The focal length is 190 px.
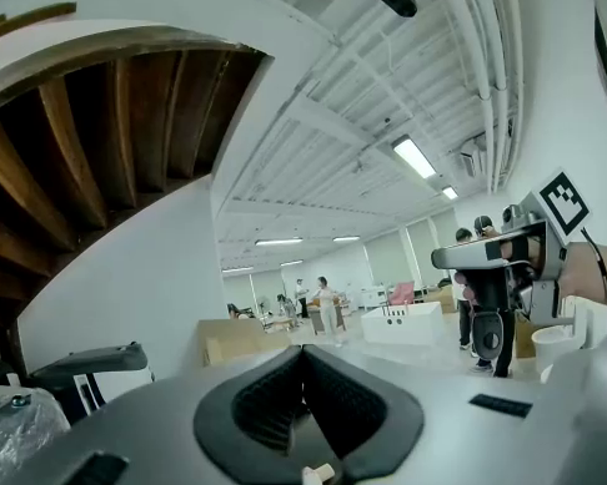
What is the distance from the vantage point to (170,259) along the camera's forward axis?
1.329m

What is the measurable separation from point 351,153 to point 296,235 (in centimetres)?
262.7

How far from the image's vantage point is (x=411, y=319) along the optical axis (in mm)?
2892

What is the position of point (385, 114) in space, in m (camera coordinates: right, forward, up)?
(0.788, 1.564, 1.244)

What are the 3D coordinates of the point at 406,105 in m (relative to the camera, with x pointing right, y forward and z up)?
(0.972, 1.458, 1.306)

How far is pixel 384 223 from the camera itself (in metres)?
4.916

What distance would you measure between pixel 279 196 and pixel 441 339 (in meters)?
3.644

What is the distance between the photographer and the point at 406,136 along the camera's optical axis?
1.461 meters

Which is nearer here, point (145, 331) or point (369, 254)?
point (145, 331)

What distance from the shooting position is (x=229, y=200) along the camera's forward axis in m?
2.039

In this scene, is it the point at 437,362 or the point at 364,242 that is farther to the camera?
the point at 364,242

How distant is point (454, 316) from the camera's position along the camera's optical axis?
333.6cm

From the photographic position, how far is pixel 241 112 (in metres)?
1.076

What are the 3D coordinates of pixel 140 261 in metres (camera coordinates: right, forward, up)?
(-1.243, 1.155, -0.126)

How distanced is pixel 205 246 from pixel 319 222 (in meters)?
2.848

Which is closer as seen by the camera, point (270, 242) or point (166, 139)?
point (166, 139)

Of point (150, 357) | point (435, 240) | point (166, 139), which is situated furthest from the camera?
point (435, 240)

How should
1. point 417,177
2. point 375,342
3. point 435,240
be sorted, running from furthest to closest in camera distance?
point 435,240
point 375,342
point 417,177

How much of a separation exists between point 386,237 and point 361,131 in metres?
3.924

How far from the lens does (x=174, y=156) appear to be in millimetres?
1195

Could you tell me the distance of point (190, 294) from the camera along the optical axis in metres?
1.372

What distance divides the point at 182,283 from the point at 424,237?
550.4cm

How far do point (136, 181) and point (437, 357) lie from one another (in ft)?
13.154
